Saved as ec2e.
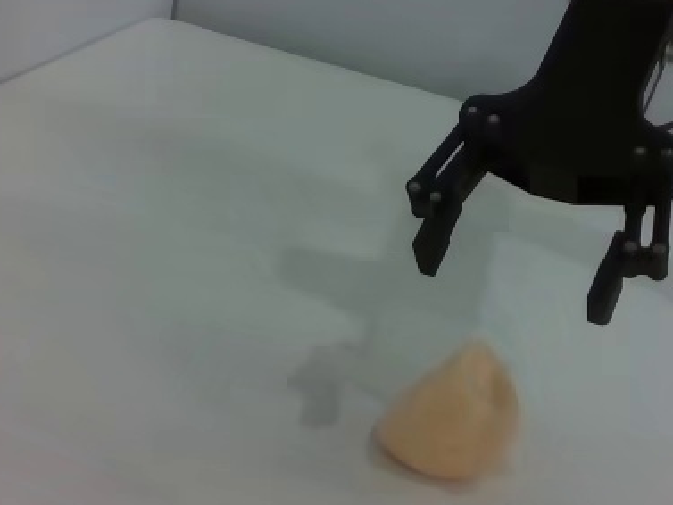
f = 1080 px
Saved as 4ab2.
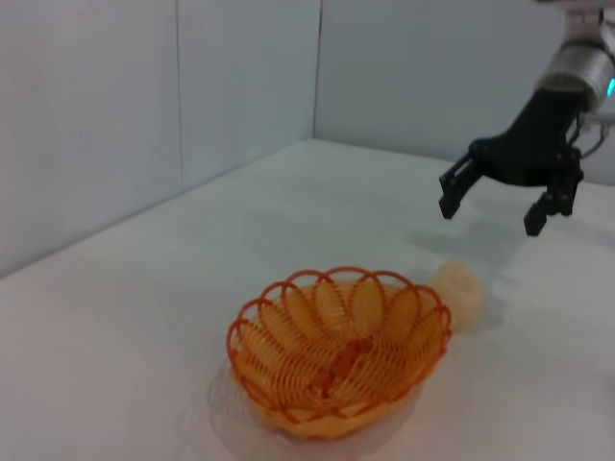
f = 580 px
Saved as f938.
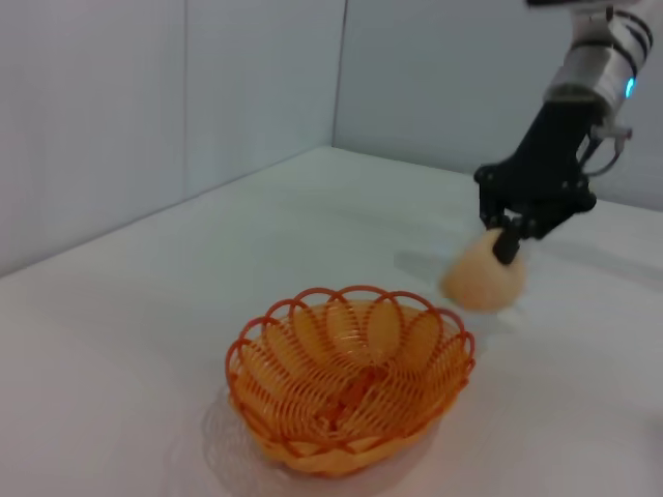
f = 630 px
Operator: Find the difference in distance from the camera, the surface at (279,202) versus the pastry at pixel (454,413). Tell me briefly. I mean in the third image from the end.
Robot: I'd say 202 mm.
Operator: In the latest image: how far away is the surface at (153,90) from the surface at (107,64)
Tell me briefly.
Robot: Roughly 67 mm.
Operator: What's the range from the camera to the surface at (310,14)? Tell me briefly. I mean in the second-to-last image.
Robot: It's 923 mm away.
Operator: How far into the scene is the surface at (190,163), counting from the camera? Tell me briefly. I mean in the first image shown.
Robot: Roughly 690 mm.
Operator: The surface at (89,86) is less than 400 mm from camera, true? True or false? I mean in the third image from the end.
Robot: False
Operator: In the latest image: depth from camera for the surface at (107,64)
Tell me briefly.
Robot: 564 mm or so.
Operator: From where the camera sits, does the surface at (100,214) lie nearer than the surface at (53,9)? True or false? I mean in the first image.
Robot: True
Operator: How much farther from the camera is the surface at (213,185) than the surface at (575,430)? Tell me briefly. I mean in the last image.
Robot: by 340 mm
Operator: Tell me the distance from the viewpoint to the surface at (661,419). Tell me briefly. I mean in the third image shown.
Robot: Roughly 439 mm from the viewpoint.
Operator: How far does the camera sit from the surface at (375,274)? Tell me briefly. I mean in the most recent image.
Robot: 603 mm from the camera.
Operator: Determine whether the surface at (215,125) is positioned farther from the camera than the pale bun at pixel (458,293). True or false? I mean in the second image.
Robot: True
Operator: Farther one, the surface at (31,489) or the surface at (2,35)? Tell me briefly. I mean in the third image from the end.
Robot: The surface at (2,35) lies farther out.
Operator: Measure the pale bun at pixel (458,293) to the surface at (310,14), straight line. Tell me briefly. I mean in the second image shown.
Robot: Roughly 596 mm.
